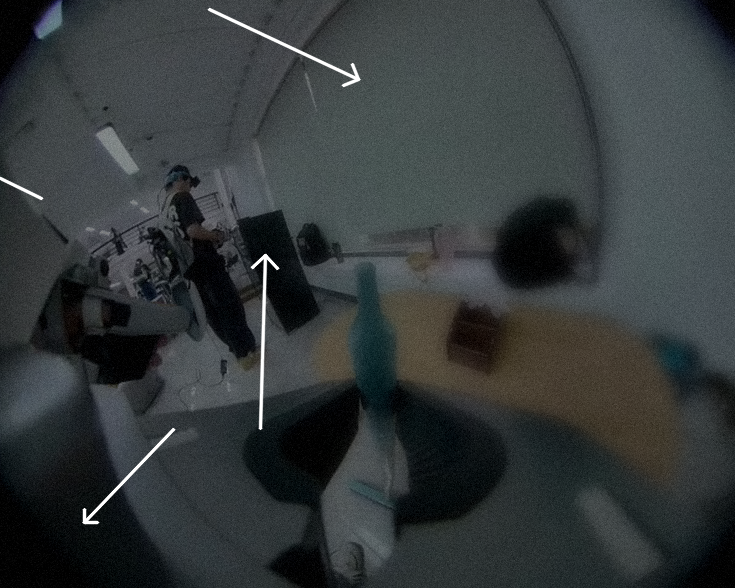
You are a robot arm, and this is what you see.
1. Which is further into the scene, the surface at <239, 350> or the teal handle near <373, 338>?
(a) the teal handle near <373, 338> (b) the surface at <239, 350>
b
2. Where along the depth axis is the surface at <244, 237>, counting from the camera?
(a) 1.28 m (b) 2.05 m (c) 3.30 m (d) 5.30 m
a
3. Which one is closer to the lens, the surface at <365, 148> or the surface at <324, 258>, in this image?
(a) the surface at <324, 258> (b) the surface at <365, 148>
b
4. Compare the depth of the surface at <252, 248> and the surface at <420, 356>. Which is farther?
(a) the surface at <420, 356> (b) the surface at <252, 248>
b
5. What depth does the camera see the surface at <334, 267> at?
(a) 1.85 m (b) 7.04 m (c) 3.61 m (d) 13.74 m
a
